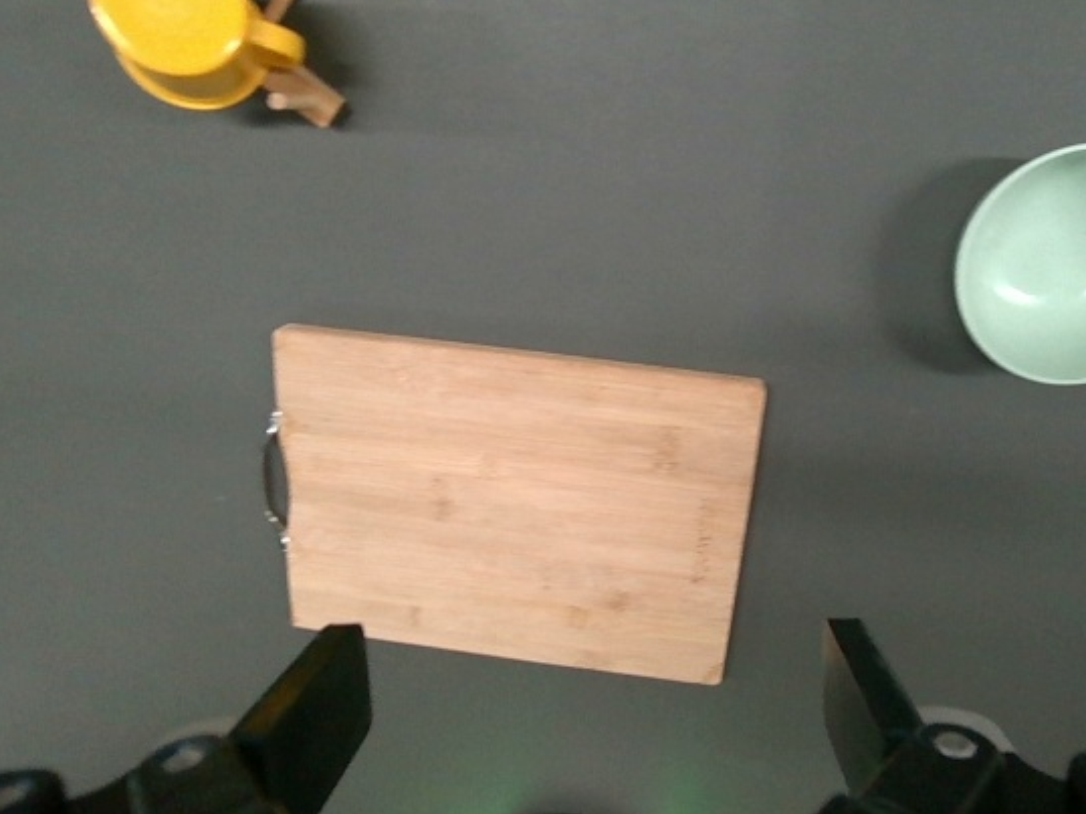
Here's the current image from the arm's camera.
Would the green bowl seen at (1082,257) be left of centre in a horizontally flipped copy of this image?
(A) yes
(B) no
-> A
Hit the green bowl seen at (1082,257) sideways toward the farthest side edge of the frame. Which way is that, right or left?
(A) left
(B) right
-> A
